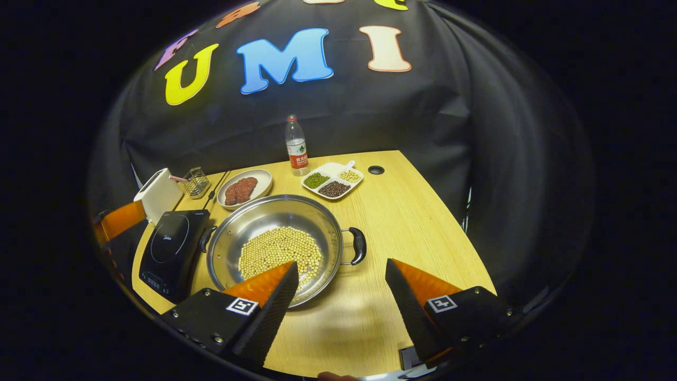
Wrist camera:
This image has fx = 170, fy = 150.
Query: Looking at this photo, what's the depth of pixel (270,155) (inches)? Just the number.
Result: 25.5
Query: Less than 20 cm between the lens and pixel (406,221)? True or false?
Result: false
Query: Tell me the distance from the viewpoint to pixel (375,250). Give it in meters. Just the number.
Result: 0.311
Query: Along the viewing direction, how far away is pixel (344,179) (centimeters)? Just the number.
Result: 50.0
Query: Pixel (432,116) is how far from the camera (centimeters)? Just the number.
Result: 53.5
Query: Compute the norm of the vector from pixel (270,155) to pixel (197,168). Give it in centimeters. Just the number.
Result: 32.6
